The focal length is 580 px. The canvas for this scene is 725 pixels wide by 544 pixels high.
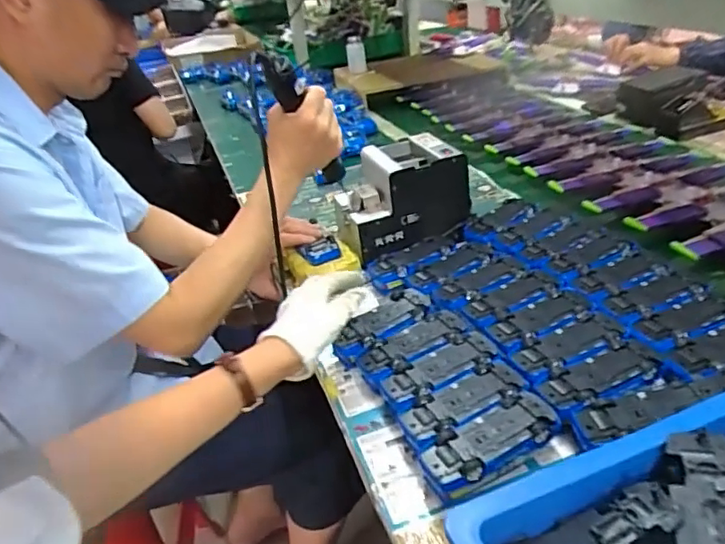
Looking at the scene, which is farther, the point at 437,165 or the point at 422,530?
the point at 437,165

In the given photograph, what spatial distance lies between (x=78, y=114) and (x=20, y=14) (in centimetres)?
20.2

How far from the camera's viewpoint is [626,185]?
97.4 cm

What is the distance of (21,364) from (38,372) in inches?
0.85

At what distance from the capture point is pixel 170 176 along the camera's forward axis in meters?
2.02

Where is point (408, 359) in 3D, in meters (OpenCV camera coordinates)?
(0.050, 0.095, 0.634)

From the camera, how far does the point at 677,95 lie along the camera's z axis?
1176 mm

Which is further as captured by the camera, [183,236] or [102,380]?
[183,236]

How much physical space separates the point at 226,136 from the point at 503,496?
4.372 feet

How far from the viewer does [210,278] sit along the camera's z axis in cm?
71.6

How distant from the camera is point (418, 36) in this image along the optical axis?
2315mm

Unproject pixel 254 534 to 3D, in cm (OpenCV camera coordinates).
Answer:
(-23.8, 58.0, 129.3)

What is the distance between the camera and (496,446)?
515 mm

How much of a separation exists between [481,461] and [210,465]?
559 mm

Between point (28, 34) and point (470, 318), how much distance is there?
2.027ft

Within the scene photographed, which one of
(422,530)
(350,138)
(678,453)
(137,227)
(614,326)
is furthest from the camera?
(350,138)

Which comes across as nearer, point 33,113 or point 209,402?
point 209,402

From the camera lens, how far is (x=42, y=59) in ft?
2.31

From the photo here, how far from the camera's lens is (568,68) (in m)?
1.69

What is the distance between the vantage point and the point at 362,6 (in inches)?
83.99

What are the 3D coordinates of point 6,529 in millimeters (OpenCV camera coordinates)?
(-227, 164, 372)

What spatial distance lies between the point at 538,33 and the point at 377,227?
0.36 m

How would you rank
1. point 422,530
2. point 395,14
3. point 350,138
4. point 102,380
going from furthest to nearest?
point 395,14 > point 350,138 > point 102,380 > point 422,530
